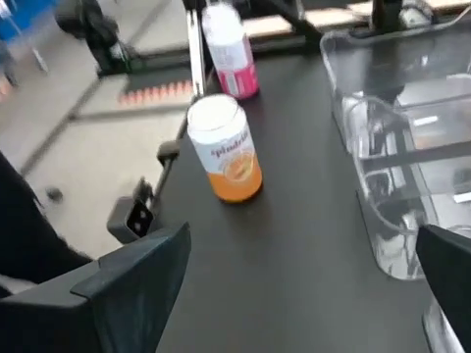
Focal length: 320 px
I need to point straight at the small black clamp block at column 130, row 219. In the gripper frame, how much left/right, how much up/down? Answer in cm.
left 17.8 centimeters / down 11.9 centimeters

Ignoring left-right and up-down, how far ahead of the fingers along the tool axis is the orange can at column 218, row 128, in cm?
about 22.7 centimeters

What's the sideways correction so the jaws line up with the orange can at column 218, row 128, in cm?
left 6.9 centimeters

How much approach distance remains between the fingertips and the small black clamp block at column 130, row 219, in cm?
about 23.3 centimeters

